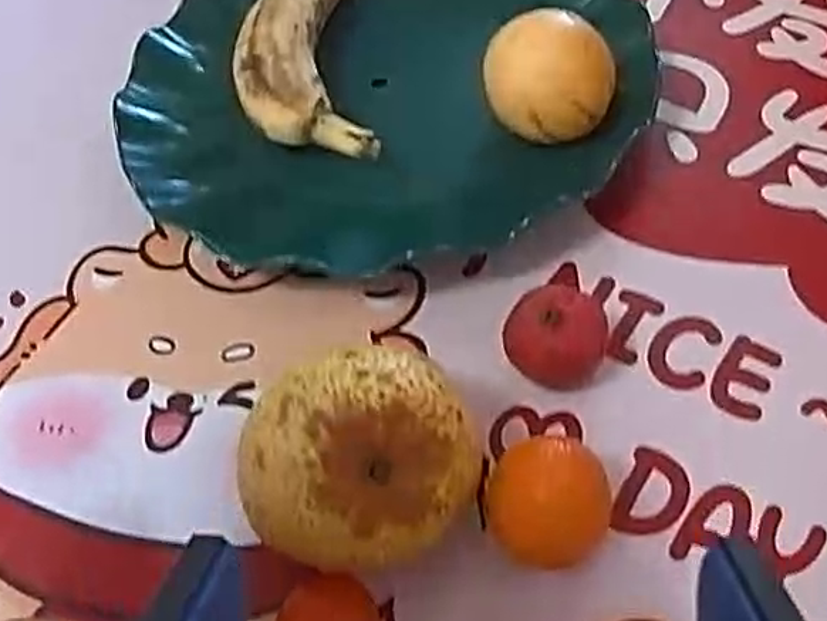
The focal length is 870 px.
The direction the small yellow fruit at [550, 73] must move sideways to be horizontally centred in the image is left.
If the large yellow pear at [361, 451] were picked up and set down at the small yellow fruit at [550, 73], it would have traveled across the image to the right.
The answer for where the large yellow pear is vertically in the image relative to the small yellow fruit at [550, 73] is down.
